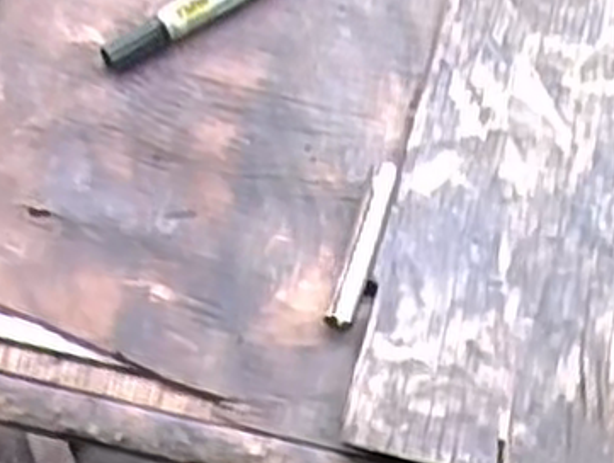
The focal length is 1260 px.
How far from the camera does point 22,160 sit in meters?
0.546

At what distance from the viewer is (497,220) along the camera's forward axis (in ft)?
1.780

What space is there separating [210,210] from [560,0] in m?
0.191

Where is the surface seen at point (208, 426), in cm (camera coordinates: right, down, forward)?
(-4.0, 7.8, 50.6)

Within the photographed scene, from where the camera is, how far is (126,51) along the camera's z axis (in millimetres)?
562

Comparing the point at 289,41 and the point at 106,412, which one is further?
the point at 289,41

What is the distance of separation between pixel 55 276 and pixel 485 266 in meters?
0.180

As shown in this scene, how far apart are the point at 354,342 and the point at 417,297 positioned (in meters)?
0.033

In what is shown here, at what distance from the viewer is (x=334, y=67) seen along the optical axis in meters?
0.573

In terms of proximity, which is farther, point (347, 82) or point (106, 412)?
point (347, 82)

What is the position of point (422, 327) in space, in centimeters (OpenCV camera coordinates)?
(4.8, 3.9, 51.8)

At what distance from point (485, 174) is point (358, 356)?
4.00 inches

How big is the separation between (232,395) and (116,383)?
0.048 m

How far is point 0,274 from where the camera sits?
52.6cm

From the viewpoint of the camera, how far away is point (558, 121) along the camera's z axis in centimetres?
56.4

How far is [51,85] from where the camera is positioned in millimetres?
563

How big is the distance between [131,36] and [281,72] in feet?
0.221

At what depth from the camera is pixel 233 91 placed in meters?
0.568

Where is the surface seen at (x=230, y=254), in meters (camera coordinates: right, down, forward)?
(-0.032, 0.010, 0.534)

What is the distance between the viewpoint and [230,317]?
524mm
